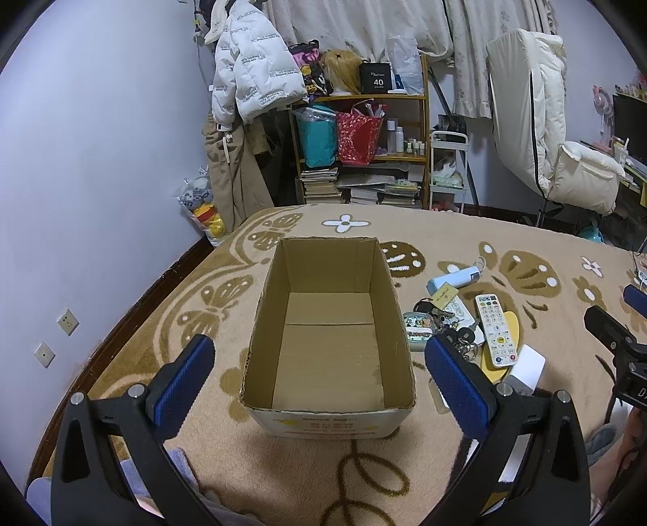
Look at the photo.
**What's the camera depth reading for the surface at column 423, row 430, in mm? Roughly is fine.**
223 mm.

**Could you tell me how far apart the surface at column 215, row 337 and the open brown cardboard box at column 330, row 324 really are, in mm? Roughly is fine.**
186 mm.

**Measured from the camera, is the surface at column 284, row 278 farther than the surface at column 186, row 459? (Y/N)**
Y.

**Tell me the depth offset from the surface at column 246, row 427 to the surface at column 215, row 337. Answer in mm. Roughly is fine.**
124 mm.

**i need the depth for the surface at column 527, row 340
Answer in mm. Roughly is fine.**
278 mm.

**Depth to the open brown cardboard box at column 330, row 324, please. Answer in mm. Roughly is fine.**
360 mm.

